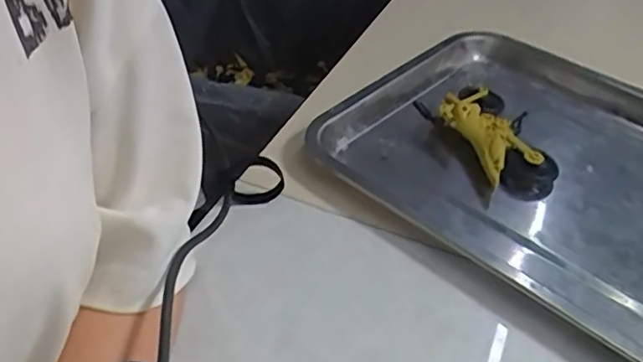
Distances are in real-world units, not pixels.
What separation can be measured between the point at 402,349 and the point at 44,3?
0.252 metres

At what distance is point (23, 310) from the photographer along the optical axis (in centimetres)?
22.1

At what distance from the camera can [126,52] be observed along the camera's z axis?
271 mm

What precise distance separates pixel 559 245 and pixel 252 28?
0.719 meters

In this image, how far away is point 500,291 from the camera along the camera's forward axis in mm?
378

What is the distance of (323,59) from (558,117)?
0.479m

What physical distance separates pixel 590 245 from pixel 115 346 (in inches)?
12.14

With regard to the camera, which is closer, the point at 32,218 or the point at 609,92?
the point at 32,218

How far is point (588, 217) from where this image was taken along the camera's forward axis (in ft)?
1.453

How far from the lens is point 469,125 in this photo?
47.1 centimetres

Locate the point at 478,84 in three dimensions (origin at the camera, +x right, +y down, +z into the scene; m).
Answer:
(0.132, -0.081, 0.521)

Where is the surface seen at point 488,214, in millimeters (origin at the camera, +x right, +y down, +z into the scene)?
(118, 23, 436)

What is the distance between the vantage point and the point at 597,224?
0.436 m

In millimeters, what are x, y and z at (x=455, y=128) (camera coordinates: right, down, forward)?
(103, -40, 477)

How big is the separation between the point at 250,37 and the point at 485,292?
74.4 centimetres

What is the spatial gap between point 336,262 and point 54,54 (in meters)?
0.226

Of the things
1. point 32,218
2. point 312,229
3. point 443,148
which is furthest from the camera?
point 443,148

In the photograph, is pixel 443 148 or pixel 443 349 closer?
pixel 443 349

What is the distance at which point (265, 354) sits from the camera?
0.348 metres

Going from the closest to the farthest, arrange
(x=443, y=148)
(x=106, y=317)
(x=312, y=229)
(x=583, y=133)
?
(x=106, y=317)
(x=312, y=229)
(x=443, y=148)
(x=583, y=133)

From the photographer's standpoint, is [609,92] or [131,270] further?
[609,92]

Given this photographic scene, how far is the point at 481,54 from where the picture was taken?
56.3cm

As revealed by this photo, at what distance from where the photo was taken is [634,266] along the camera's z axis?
0.401 meters
